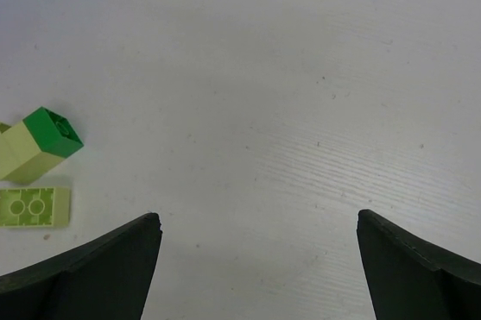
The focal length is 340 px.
[request] Hit the lime brick at [23, 207] from its right side, as seen in the image: would it move toward the picture's middle?
[reply] no
[request] If the gripper slid straight sideways into the dark green brick at [54, 135], which side of the dark green brick at [54, 135], as the camera sees it, would not take the hit, right or left?
[reply] left
[request] Which way should the lime brick at [23, 207] be pushed to move it toward the middle of the photo, right or left?
[reply] right
